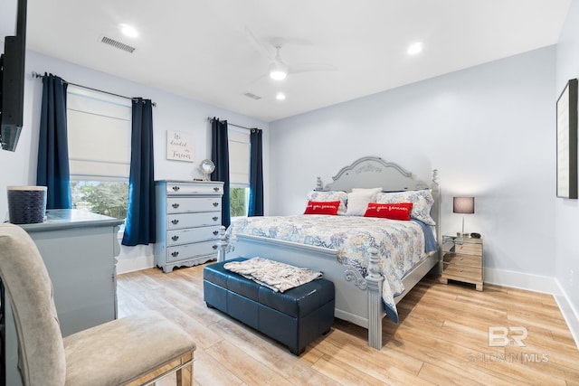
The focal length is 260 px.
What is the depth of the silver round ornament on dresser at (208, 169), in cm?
459.8
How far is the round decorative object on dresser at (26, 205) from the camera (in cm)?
125.6
